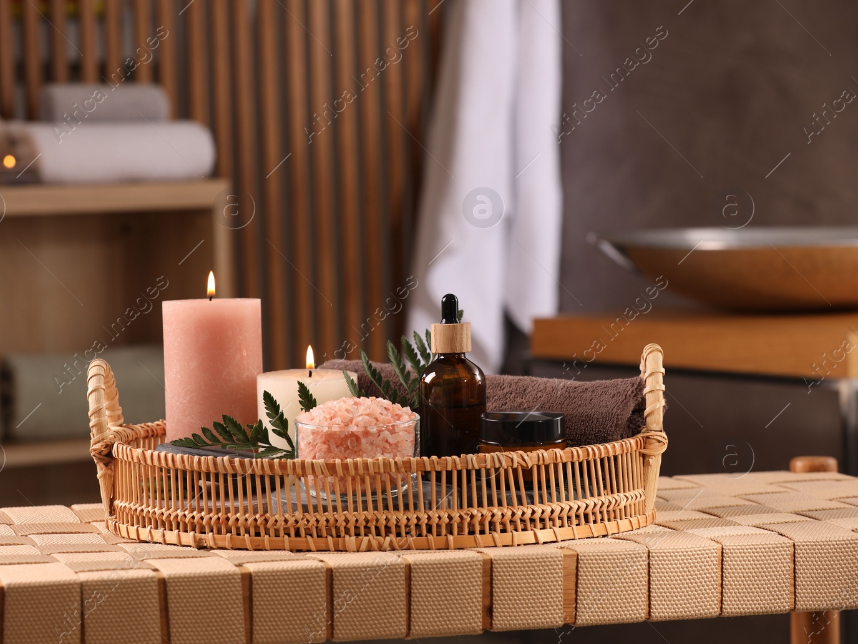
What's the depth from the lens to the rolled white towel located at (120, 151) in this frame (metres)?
Around 2.27 m
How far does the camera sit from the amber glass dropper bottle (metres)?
Around 1.21 m
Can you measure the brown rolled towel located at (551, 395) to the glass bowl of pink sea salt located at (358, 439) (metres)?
Around 0.18 m
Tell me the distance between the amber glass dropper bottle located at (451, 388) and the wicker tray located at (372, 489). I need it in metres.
Around 0.12 m
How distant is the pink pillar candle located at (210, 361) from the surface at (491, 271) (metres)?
Around 1.39 m
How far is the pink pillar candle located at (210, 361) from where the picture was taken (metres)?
Around 1.23 m
